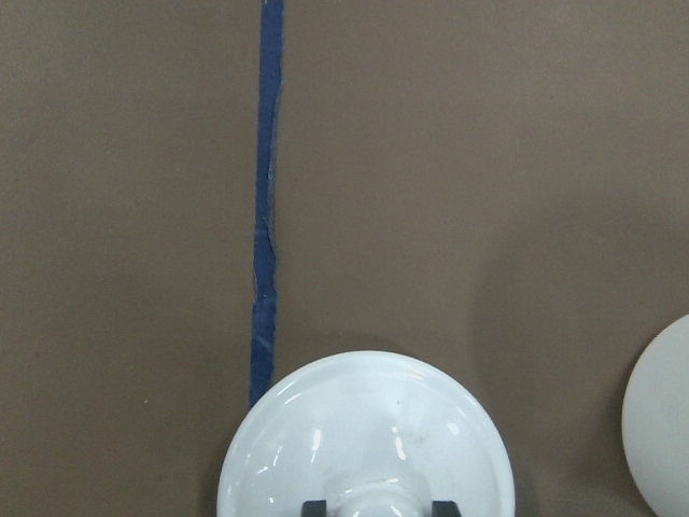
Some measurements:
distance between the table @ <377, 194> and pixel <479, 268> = 5cm
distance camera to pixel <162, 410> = 20cm
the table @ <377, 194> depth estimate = 21cm
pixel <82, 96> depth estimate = 21cm
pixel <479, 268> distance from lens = 21cm
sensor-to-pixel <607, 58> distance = 22cm
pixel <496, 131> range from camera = 21cm
